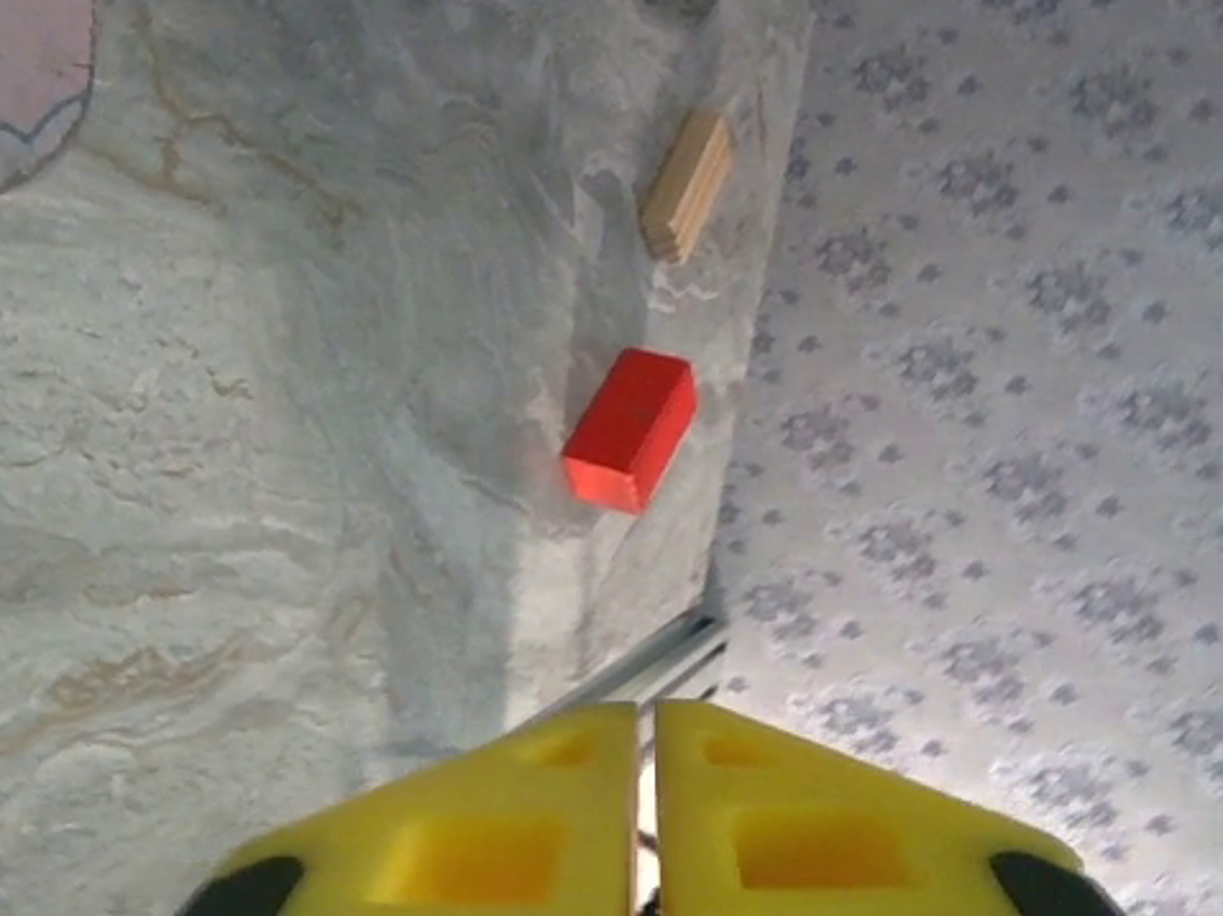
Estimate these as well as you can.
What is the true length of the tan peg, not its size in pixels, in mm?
66 millimeters.

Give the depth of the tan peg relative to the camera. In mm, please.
405 millimeters.

